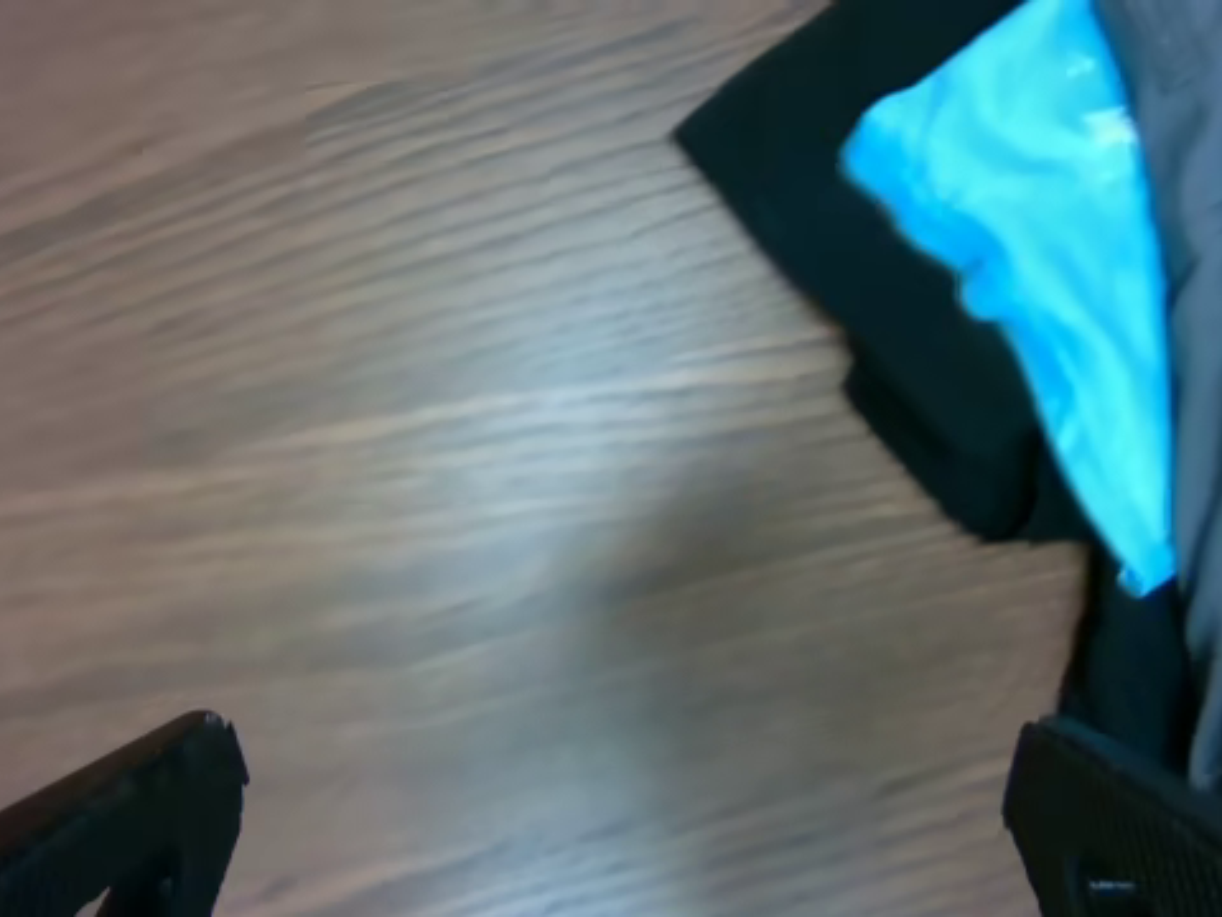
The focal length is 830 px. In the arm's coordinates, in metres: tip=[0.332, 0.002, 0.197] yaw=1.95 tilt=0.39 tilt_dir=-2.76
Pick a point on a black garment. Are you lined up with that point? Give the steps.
Black garment: at (933, 385)
Where the gripper would land: (626, 532)
Offset right in the image ≈ 0.105 m
Offset up in the image ≈ 0.053 m
Image right, in the arm's axes = (cos(yaw), sin(yaw)) = (cos(1.95), sin(1.95)) = (-0.370, 0.929)
Image up, in the arm's axes = (-sin(yaw), cos(yaw)) = (-0.929, -0.370)
Move = offset right × image right + offset up × image up = 0.105 × (-0.370, 0.929) + 0.053 × (-0.929, -0.370) = (-0.088, 0.078) m
Target = tip + move = (0.332, 0.002) + (-0.088, 0.078) = (0.244, 0.080) m
Length of the move = √((-0.088)² + 0.078²) = 0.118 m
Lined up (within 0.02 m)? 0.118 ≥ 0.02, so no
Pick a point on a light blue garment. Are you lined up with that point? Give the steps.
Light blue garment: at (991, 154)
Where the gripper would land: (626, 532)
Offset right in the image ≈ 0.121 m
Offset up in the image ≈ 0.131 m
Image right, in the arm's axes = (cos(yaw), sin(yaw)) = (cos(1.95), sin(1.95)) = (-0.370, 0.929)
Image up, in the arm's axes = (-sin(yaw), cos(yaw)) = (-0.929, -0.370)
Move = offset right × image right + offset up × image up = 0.121 × (-0.370, 0.929) + 0.131 × (-0.929, -0.370) = (-0.166, 0.064) m
Target = tip + move = (0.332, 0.002) + (-0.166, 0.064) = (0.166, 0.066) m
Length of the move = √((-0.166)² + 0.064²) = 0.178 m
Lined up (within 0.02 m)? 0.178 ≥ 0.02, so no
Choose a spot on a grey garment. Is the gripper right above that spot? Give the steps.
Grey garment: at (1177, 39)
Where the gripper would land: (626, 532)
Offset right in the image ≈ 0.172 m
Offset up in the image ≈ 0.162 m
Image right, in the arm's axes = (cos(yaw), sin(yaw)) = (cos(1.95), sin(1.95)) = (-0.370, 0.929)
Image up, in the arm's axes = (-sin(yaw), cos(yaw)) = (-0.929, -0.370)
Move = offset right × image right + offset up × image up = 0.172 × (-0.370, 0.929) + 0.162 × (-0.929, -0.370) = (-0.214, 0.100) m
Target = tip + move = (0.332, 0.002) + (-0.214, 0.100) = (0.118, 0.102) m
Length of the move = √((-0.214)² + 0.100²) = 0.236 m
Lined up (within 0.02 m)? 0.236 ≥ 0.02, so no
